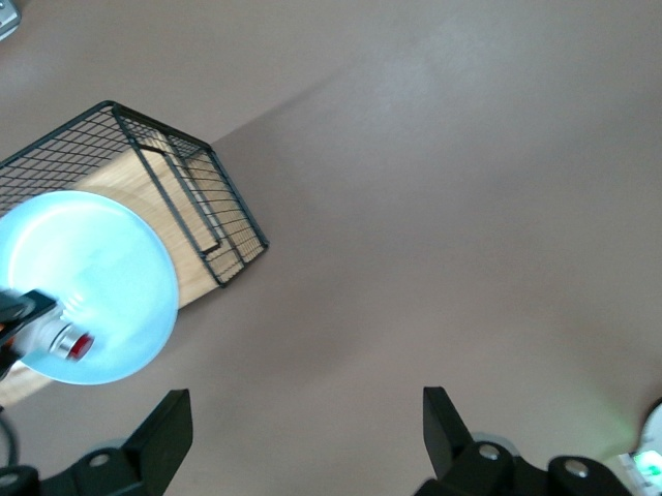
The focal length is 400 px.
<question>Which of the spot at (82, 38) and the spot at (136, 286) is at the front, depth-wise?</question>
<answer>spot at (136, 286)</answer>
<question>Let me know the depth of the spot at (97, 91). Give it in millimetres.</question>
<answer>510</answer>
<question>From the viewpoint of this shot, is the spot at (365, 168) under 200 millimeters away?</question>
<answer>no</answer>
